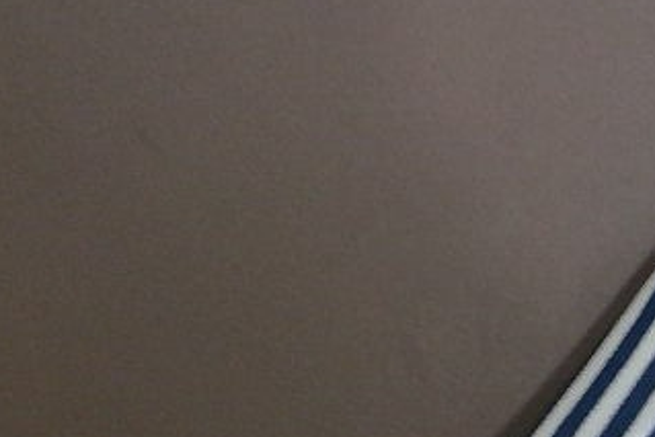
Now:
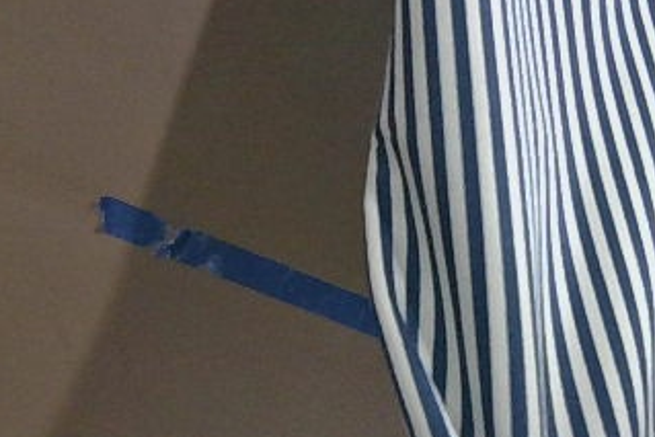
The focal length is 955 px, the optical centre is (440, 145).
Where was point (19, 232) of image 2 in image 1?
out of view
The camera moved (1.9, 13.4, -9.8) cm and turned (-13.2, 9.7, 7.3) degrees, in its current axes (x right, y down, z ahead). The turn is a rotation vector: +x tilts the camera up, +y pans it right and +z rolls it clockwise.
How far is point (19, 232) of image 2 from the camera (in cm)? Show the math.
Match in image 1: out of view, so can't triangulate
Depth ~ 26.1 cm
